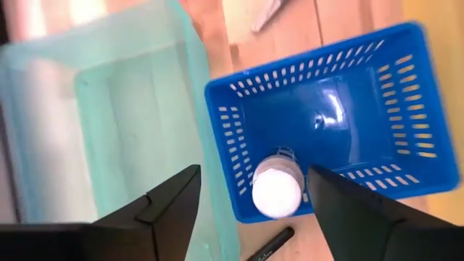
Please give the horizontal and the vertical move that line up the jaws with the blue tray near [377, 94]. I need it in inches. No need to be exact. Use signs: + is right and up. (5, 1)
how far do the fingers have to go forward to get to the blue tray near [377, 94]
I need it in inches. No need to be exact. 4
